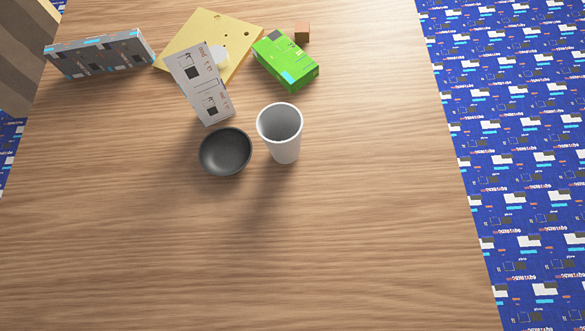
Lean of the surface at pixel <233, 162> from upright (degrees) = 89 degrees
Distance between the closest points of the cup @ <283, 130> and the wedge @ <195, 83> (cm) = 9 cm
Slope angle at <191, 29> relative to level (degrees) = 0 degrees
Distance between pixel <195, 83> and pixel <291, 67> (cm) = 19 cm
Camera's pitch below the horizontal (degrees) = 66 degrees
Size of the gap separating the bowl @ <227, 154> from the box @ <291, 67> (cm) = 12 cm
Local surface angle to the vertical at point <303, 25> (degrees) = 90 degrees
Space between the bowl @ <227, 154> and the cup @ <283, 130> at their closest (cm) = 3 cm
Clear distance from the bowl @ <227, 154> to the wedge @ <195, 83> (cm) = 3 cm
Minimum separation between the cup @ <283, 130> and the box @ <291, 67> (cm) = 9 cm
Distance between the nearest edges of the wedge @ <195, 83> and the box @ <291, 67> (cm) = 9 cm
